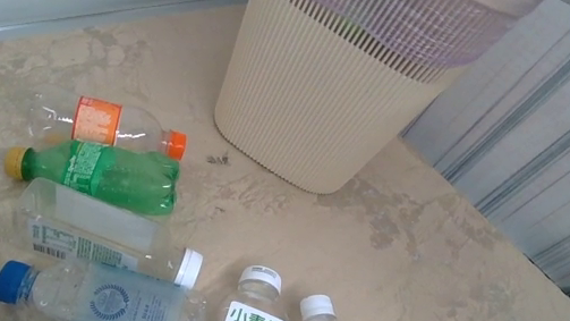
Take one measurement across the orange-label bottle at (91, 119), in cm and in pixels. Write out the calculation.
True span ~ 4.2 cm
Opposite edges: (75, 117), (118, 124)
Span in pixels = sqrt((118 - 75)**2 + (124 - 117)**2) = 44 px
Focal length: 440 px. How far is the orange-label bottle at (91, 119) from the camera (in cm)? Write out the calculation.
Distance from the camera = focal length * true span / span in pixels = 440 * 4.2 / 44 = 42.0 cm
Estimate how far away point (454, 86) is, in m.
0.685
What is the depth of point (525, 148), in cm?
64.6
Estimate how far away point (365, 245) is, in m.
0.539
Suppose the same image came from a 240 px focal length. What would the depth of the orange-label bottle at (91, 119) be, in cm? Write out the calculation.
Distance from the camera = focal length * true span / span in pixels = 240 * 4.2 / 44 = 22.9 cm
